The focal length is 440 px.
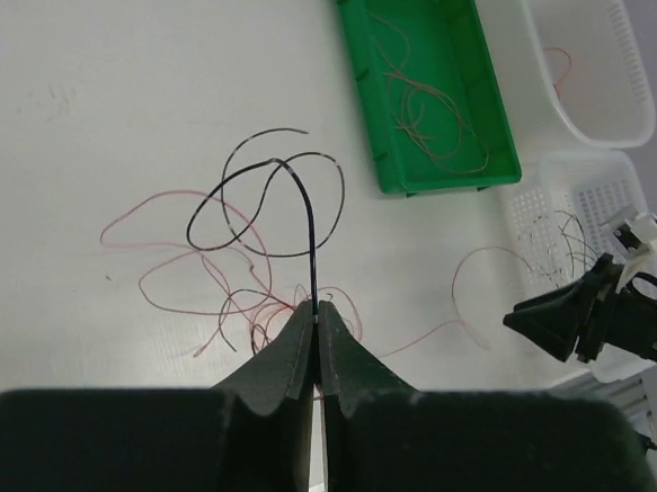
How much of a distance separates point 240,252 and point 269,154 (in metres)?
0.134

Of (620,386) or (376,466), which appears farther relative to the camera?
(620,386)

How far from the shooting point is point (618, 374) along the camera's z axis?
66.7cm

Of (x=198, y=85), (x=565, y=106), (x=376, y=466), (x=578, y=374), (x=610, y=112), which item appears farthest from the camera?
(x=565, y=106)

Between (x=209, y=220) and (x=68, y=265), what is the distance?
15.1 cm

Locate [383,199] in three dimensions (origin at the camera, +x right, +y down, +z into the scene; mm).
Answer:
(78, -65, 632)

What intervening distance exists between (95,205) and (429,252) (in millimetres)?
441

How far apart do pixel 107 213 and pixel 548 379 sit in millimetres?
688

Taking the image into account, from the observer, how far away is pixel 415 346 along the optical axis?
60.4 centimetres

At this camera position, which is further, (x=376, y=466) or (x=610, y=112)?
(x=610, y=112)

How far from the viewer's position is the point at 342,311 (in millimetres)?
562

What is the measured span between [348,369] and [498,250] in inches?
27.15

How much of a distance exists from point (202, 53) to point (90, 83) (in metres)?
0.139

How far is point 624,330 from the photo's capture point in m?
0.424

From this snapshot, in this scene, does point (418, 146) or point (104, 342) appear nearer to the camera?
point (104, 342)

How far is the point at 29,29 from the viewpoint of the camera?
461mm

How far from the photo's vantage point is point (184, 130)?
51.6 centimetres

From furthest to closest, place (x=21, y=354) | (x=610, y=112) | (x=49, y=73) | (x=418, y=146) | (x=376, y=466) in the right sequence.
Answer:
(x=610, y=112)
(x=418, y=146)
(x=49, y=73)
(x=21, y=354)
(x=376, y=466)

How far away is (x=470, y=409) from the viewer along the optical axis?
0.107ft

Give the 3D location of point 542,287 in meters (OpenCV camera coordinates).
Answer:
(0.359, 0.070, 0.742)

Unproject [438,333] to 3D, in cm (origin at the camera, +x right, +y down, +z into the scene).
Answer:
(15.7, 12.5, 62.7)

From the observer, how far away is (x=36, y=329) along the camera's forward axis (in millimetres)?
406

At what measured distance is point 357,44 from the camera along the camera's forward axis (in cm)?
63.3
